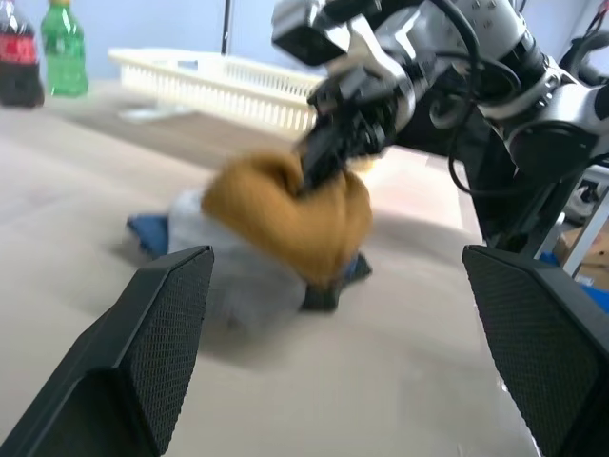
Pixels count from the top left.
the surface at (359,181) to the surface at (547,288) depth separation: 17.3 cm
measured distance the surface at (229,319) to the surface at (174,234): 6.8 cm
which farther the surface at (229,319) or the surface at (563,387): the surface at (229,319)
the surface at (388,91) distance from lens: 23.7 cm
depth of the surface at (174,234): 24.5 cm
